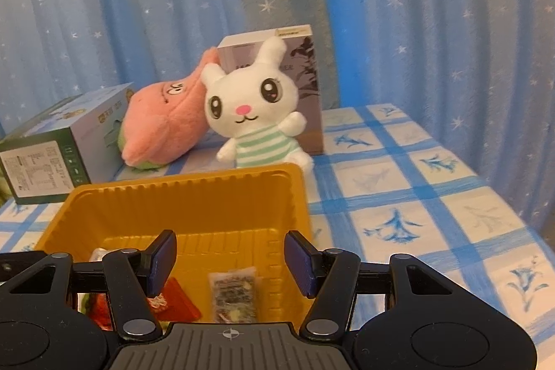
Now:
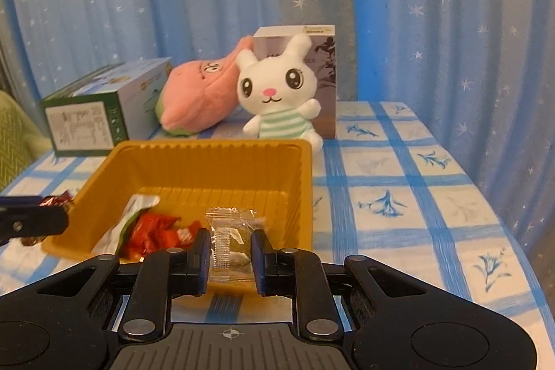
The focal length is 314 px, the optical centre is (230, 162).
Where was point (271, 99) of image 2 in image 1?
[246, 118]
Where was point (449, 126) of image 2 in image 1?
[443, 122]
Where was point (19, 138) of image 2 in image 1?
out of view
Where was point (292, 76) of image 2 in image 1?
[268, 87]
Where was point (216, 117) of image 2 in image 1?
[185, 145]
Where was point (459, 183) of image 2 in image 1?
[472, 187]
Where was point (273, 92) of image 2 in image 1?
[247, 109]
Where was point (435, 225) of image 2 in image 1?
[458, 243]
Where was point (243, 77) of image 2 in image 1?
[210, 96]
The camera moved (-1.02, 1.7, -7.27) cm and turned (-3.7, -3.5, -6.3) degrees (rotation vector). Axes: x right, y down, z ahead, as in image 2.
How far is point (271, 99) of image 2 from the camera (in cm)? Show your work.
Match in image 1: (246, 118)
Lens distortion: small
With the camera's turn undone = (246, 118) rotated by (3.7, 3.5, 6.3) degrees = (272, 100)
Disparity in x = 272 - 271 = 1 px, too small to triangulate
Depth ≈ 44.1 cm
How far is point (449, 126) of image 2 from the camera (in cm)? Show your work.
Match in image 1: (443, 122)
Lens distortion: too large to triangulate
Depth ≈ 60.8 cm
